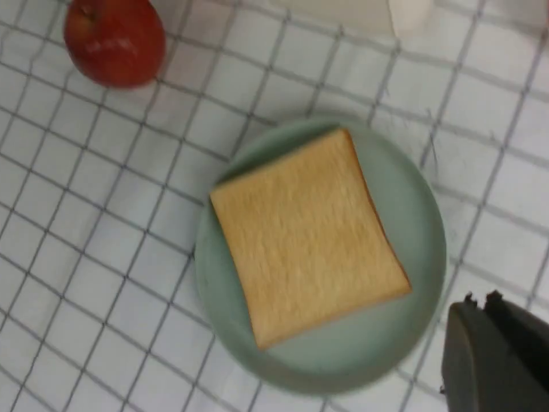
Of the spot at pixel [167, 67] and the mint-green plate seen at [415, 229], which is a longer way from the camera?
the spot at pixel [167, 67]
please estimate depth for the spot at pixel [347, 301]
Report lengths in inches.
about 13.8 inches
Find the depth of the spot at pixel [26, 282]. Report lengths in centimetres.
about 48.6 centimetres
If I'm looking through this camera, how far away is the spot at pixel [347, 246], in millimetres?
about 358 millimetres
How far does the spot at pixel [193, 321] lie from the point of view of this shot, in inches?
about 16.9 inches
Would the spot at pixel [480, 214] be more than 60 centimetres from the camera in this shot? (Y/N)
N
